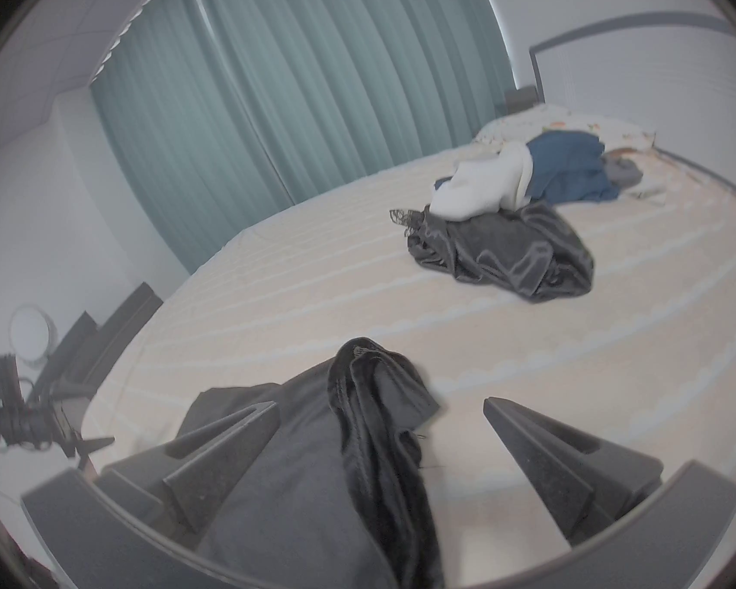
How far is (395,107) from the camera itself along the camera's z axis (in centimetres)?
112.6

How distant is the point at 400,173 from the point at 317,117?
0.847m

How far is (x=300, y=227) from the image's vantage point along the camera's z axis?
0.758m

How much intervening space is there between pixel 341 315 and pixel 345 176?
1.440 meters

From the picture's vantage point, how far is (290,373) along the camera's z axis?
243 millimetres

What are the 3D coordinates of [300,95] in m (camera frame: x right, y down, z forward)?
(-0.442, -1.263, 1.106)

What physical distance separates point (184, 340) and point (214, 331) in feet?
0.418

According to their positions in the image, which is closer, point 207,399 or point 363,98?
point 207,399

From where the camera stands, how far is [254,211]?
1665mm

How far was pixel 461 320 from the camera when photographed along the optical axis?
21.0 centimetres

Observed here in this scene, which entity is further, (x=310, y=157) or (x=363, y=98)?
(x=310, y=157)

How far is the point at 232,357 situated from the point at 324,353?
0.176 metres

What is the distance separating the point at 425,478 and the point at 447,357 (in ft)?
0.325

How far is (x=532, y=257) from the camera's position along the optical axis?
188 millimetres

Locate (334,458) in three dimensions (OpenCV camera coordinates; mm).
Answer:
(-25, 115, 136)

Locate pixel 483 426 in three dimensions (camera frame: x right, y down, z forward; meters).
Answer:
(0.080, 0.092, 0.132)

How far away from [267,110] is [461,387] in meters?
1.815

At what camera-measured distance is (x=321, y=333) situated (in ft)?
0.903

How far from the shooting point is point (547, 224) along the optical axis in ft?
0.632

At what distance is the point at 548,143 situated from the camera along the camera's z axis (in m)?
0.236

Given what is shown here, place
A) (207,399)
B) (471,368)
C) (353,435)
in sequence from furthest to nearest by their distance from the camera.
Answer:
(207,399) > (471,368) > (353,435)

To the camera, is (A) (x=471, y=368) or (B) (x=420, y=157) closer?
(A) (x=471, y=368)

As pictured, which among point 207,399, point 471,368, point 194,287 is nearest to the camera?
point 471,368
